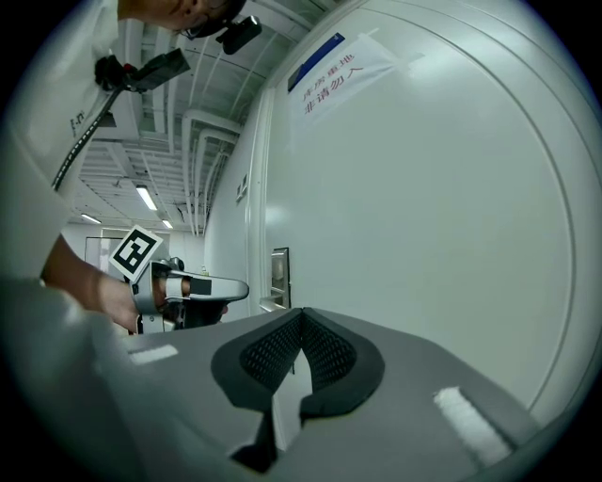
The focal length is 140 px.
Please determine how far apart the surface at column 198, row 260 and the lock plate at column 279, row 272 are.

roughly 474.2 cm

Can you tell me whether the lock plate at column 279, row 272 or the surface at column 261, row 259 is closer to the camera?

Going with the lock plate at column 279, row 272.

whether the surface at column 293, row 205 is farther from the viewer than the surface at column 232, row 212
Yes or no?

No.

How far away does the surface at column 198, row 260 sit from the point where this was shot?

I'd estimate 381.5 cm.

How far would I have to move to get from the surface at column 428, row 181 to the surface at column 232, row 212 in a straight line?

That's roughly 92.8 cm.

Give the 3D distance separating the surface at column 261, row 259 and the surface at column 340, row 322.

It's about 38.6 cm.

